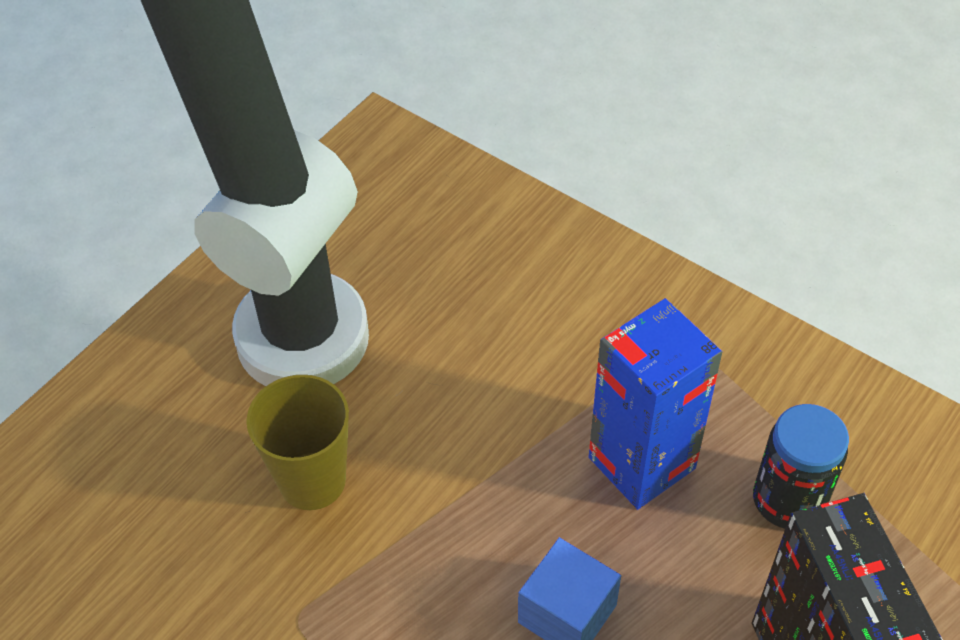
Is it the jar at [800, 462] or point [7, 133] that's closer to the camera?
Answer:
The jar at [800, 462].
depth from camera for the cup at [302, 431]
A rough figure will do.
Answer:
Approximately 1.3 m.
How far off is the box at [652, 401] from whoever took this picture? A rough figure will do.
Answer:
Approximately 1.1 m.
Between point [186, 245] and point [60, 579], which is further from where the shot was taken?
Answer:
Point [186, 245].
Please compute the straight-line distance between the cube at [568, 595] and the jar at [800, 462]. A rough figure will do.
Answer:
Approximately 0.2 m.
